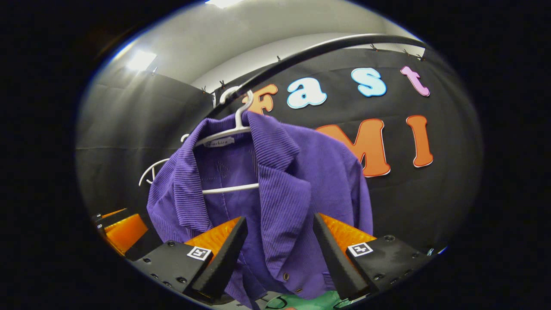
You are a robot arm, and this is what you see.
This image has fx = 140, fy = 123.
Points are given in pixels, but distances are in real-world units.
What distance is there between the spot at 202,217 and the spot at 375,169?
71.9 cm.
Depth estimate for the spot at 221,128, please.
22.4 cm.
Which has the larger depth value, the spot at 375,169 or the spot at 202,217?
The spot at 375,169.
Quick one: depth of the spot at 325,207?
21.4 cm.
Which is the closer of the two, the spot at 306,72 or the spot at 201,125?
The spot at 201,125.
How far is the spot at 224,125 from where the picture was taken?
22.4 cm.
